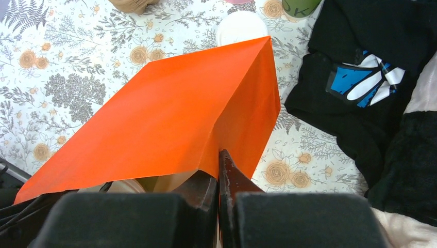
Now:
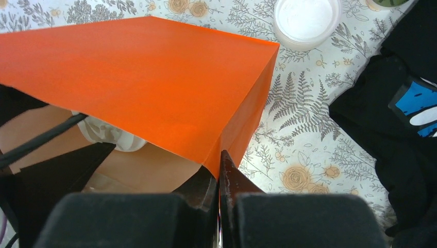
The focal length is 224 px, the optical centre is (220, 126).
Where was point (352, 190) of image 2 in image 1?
[326, 168]
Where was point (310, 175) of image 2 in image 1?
[288, 166]
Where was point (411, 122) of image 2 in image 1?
[348, 98]
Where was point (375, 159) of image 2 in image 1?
[335, 137]
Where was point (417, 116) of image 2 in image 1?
[351, 92]
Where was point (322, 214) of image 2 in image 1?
on the gripper
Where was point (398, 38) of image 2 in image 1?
[316, 38]
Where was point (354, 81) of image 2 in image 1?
[297, 79]
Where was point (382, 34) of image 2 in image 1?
[306, 37]
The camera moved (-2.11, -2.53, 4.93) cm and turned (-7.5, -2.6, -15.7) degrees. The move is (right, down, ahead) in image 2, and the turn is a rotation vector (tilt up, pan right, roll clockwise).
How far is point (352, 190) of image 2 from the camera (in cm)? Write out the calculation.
In image 1: (326, 168)
Lens distortion: small
Without the rotation = (326, 168) rotated by (7.5, 2.6, 15.7) degrees = (324, 167)
Disparity in x = 324 − 352 = -28 px
Pixels from centre = 324 − 220 = 104 px
Depth = (focal length × move right − pixels from centre × move ahead) / disparity = (224 × (-2.11) − 104 × 4.93) / (-28) = (-472.64 − 512.72) / (-28) = -985.36 / (-28) = 35.2 cm
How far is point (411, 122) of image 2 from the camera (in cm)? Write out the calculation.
In image 1: (348, 98)
Lens distortion: small
Without the rotation = (348, 98) rotated by (7.5, 2.6, 15.7) degrees = (371, 106)
Disparity in x = 371 − 411 = -40 px
Pixels from centre = 371 − 220 = 151 px
Depth = (focal length × move right − pixels from centre × move ahead) / disparity = (224 × (-2.11) − 151 × 4.93) / (-40) = (-472.64 − 744.43) / (-40) = -1217.07 / (-40) = 30.4 cm
